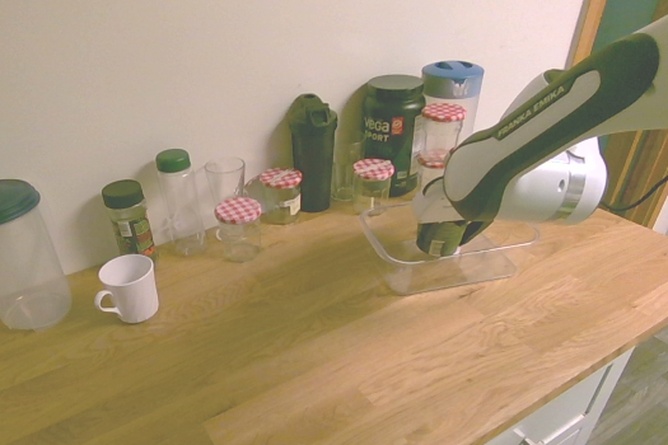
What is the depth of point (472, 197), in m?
0.55
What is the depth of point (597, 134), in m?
0.43
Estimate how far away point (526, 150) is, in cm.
47.9
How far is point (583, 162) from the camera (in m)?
0.55
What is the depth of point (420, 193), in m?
0.73
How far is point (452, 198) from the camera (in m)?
0.58
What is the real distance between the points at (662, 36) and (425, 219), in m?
0.38
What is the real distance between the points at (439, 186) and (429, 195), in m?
0.02
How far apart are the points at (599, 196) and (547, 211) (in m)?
0.06
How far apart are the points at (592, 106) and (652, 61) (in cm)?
4.7
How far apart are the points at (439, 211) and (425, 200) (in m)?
0.03
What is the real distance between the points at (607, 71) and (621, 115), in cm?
3.7
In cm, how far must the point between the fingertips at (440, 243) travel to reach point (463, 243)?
3.8
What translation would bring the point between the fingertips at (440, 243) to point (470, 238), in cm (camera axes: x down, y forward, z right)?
-0.7, -2.4, 4.1
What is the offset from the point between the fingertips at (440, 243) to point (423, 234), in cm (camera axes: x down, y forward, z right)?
-1.3, -3.0, -4.0
